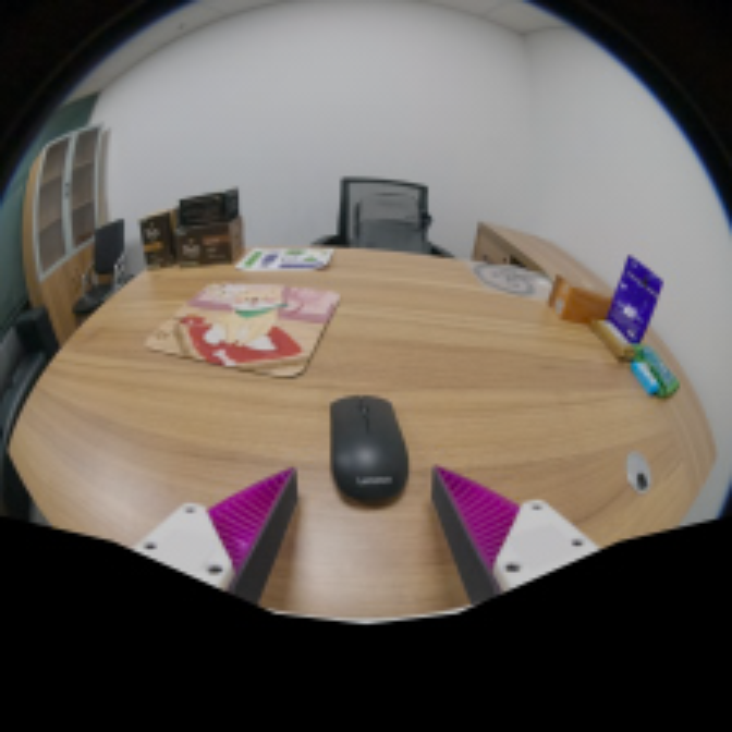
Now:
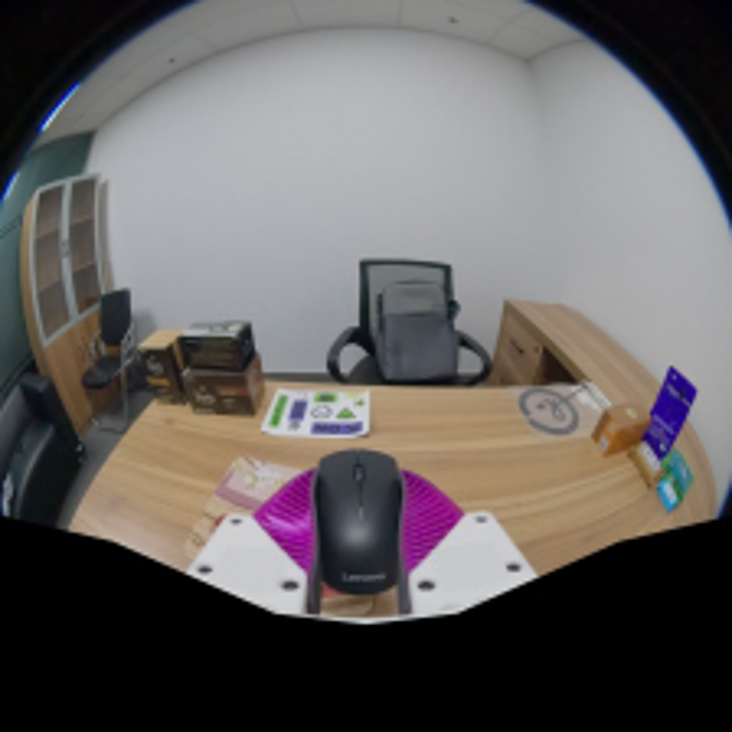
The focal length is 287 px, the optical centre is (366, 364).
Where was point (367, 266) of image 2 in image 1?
[348, 183]
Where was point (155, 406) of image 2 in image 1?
[146, 273]
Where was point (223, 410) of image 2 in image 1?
[206, 260]
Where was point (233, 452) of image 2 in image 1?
[208, 281]
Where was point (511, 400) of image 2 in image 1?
[466, 266]
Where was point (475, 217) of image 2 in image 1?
[456, 152]
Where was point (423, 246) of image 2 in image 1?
[404, 173]
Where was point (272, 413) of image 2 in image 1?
[247, 259]
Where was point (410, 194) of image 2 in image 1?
[394, 128]
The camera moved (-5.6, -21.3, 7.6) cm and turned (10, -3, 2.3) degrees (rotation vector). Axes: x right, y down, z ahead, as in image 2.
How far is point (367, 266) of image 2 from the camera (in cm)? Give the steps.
Same point in image 1: (348, 183)
Lens distortion: too large to triangulate
Depth ≈ 122.7 cm
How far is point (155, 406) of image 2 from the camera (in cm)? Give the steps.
Same point in image 1: (146, 273)
Lens distortion: too large to triangulate
Depth ≈ 52.4 cm
